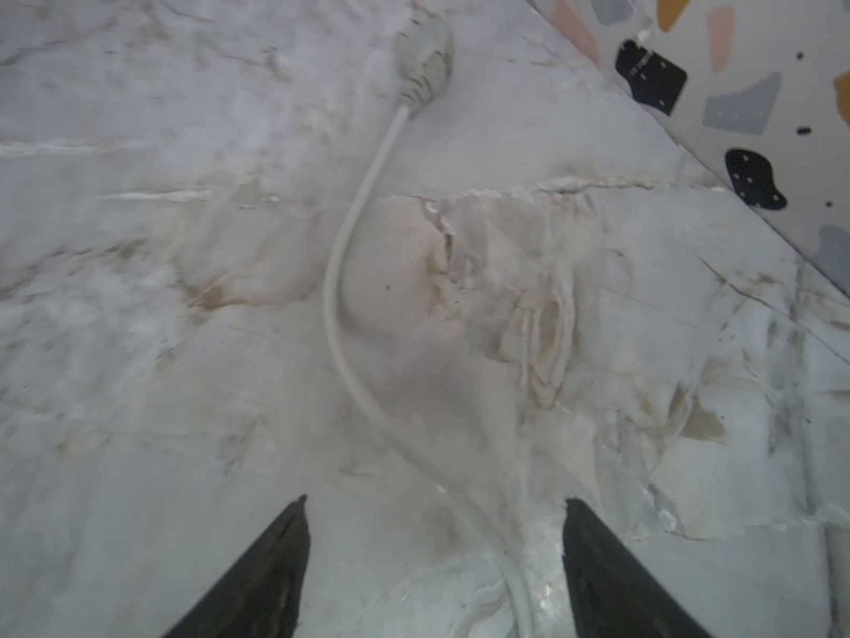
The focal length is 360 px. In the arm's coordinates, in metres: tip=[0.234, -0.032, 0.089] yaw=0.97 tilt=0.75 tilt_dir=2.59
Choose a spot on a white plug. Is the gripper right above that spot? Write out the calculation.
White plug: pixel (414, 41)
Where the gripper would land: (446, 480)
Offset right in the picture ≈ -0.021 m
Offset up in the picture ≈ 0.248 m
Picture right, in the arm's axes = (cos(yaw), sin(yaw)) = (cos(0.97), sin(0.97)) = (0.565, 0.825)
Picture up, in the arm's axes = (-sin(yaw), cos(yaw)) = (-0.825, 0.565)
Move = offset right × picture right + offset up × picture up = -0.021 × (0.565, 0.825) + 0.248 × (-0.825, 0.565) = (-0.216, 0.123) m
Goal = tip + move = (0.234, -0.032) + (-0.216, 0.123) = (0.018, 0.091) m
Length of the move = √((-0.216)² + 0.123²) = 0.249 m
Lined up (within 0.02 m)? 0.249 ≥ 0.02, so no
